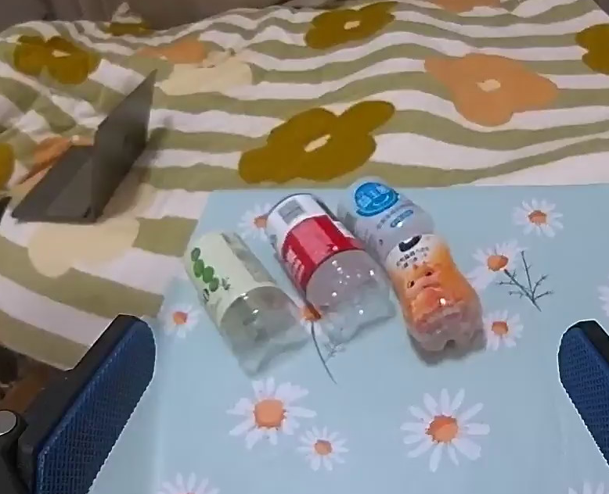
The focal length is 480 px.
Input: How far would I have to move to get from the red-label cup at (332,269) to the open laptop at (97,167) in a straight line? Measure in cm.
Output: 59.1 centimetres
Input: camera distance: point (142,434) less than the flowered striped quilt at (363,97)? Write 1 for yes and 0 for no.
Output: 1
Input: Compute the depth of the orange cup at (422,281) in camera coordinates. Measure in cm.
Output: 36.1 centimetres
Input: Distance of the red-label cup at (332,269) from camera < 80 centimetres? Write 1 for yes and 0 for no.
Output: 1
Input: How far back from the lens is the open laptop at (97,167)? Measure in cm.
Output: 79.9 centimetres
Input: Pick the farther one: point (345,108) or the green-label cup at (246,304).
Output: point (345,108)
